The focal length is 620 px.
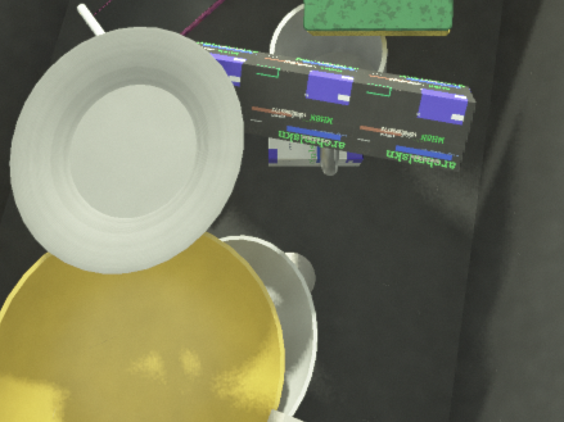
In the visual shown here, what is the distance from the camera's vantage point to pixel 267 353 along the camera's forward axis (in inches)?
17.43

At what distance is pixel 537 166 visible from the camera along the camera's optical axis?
411 millimetres

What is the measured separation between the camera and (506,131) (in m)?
0.48

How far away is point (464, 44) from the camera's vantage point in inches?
21.67

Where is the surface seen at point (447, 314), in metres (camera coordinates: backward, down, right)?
(-0.515, 0.084, 0.135)

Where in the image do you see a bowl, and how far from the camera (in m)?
[134, 382], 0.459 m

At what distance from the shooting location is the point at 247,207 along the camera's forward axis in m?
0.52

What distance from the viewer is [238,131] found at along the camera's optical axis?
33.5 centimetres

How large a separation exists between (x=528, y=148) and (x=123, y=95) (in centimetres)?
27.7

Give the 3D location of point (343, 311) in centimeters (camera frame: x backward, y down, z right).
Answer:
(-51.4, 8.1, 5.0)

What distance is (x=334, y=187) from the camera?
0.53 meters

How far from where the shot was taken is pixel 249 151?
532mm

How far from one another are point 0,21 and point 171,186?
0.688 ft
